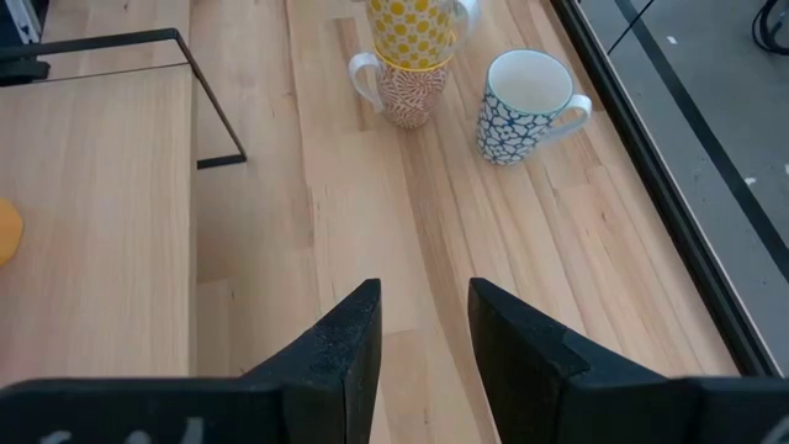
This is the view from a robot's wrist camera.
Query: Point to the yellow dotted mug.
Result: <413, 26>
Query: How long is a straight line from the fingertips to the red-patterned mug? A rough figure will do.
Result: about 36 cm
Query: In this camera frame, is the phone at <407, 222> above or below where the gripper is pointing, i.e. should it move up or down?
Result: not in view
